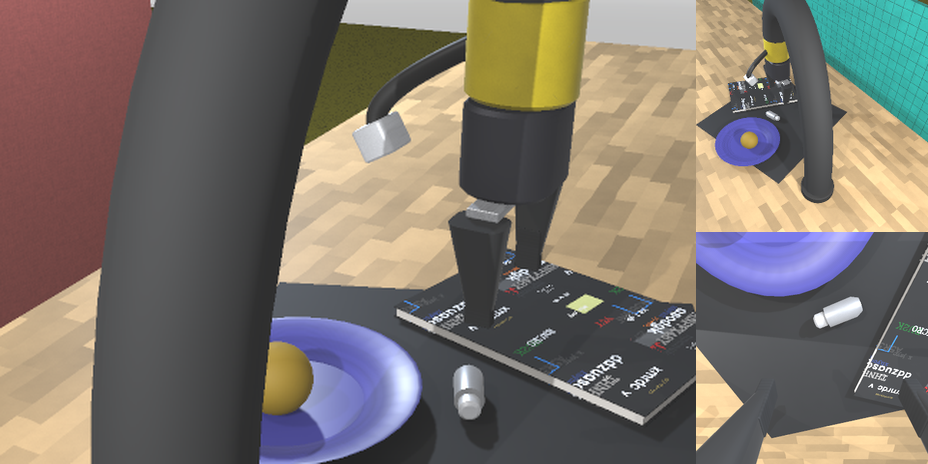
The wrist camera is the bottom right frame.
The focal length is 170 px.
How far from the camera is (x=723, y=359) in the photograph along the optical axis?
0.23 m

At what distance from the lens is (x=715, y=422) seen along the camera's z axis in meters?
0.30

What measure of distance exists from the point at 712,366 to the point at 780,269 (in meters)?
0.17

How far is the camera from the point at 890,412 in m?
0.26

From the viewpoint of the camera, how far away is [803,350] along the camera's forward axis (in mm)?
217

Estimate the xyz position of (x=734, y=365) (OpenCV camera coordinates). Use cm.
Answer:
(-10.5, 2.4, 23.6)

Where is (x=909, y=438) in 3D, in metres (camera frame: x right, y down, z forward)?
(0.173, 0.160, 0.290)

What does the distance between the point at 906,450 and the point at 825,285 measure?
0.33 meters

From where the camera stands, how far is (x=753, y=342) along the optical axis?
0.22m

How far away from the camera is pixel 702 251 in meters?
0.16

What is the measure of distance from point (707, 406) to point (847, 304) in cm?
27.0

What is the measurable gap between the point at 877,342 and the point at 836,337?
0.05 meters

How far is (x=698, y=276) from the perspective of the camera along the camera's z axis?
0.18 metres

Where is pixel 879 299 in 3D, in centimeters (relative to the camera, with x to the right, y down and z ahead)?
(7.4, -5.3, 17.9)

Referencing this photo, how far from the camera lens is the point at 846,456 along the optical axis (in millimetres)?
328

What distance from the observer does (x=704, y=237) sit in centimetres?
15.3
